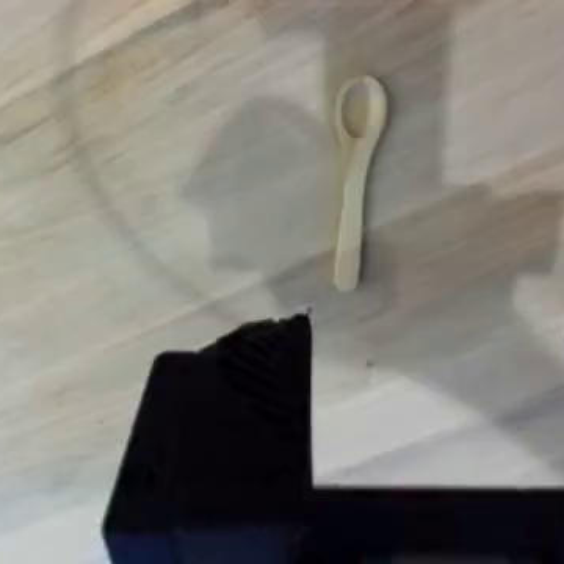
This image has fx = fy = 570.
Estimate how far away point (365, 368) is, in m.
0.340
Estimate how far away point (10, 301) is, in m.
0.325
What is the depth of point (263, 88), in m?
0.280
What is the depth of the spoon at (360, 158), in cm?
29.8
